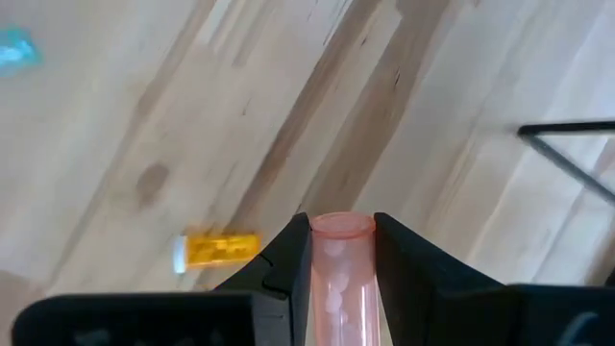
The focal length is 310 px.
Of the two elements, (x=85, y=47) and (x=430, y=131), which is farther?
(x=430, y=131)

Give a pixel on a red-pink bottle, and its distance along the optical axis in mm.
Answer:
[341,259], 93 mm

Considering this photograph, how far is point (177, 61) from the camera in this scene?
0.226 meters

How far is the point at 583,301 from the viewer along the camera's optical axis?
3.5cm

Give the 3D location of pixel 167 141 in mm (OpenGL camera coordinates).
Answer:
(-109, 24, -231)

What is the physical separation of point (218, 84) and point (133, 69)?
0.059 metres

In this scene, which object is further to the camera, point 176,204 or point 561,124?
point 561,124

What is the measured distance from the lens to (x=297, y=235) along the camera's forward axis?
86mm

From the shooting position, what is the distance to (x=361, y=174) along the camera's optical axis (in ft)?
0.884

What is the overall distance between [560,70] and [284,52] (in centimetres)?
27.4

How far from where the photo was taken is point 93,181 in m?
0.222

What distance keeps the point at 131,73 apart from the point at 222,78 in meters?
0.063

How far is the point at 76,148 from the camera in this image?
21.7cm

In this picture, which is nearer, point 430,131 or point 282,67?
point 282,67

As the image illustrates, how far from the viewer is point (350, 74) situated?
0.844ft

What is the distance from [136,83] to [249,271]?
0.210 meters

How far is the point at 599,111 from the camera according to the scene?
32.1cm

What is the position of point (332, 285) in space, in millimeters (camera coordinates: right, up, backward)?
(6, -34, -95)
